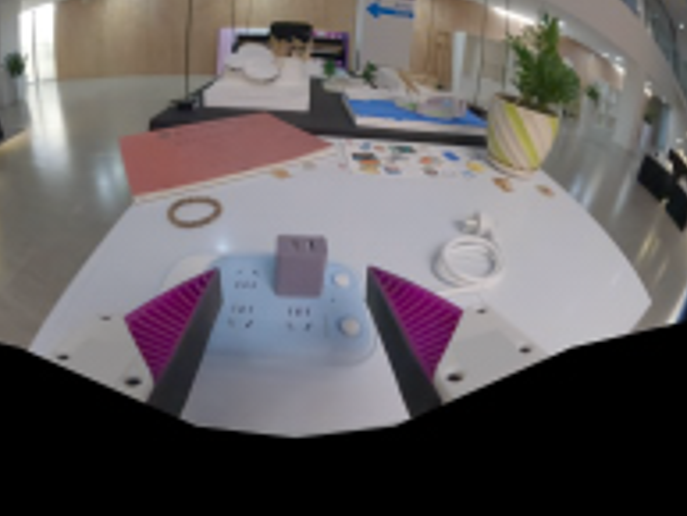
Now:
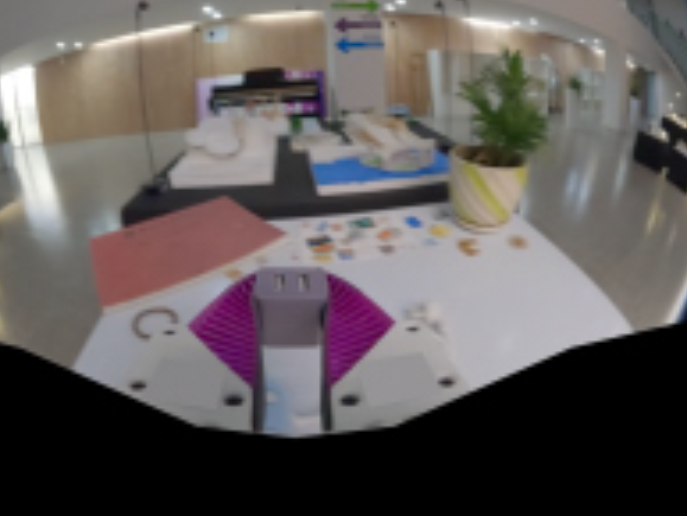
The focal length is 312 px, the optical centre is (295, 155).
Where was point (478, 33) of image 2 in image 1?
[506, 24]
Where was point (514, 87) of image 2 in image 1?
[552, 43]
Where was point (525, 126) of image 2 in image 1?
[560, 81]
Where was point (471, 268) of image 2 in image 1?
[507, 201]
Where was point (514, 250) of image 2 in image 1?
[542, 196]
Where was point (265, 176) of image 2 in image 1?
[301, 104]
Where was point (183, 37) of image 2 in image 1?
out of view
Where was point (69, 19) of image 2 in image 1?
out of view
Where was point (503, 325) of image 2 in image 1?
[543, 249]
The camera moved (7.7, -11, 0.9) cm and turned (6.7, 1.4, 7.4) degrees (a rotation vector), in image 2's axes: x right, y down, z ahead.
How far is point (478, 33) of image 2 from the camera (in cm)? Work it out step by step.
In image 1: (506, 24)
Lens distortion: too large to triangulate
Estimated depth ≈ 519.8 cm
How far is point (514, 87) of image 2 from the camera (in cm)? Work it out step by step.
In image 1: (552, 43)
Lens distortion: too large to triangulate
Estimated depth ≈ 49.1 cm
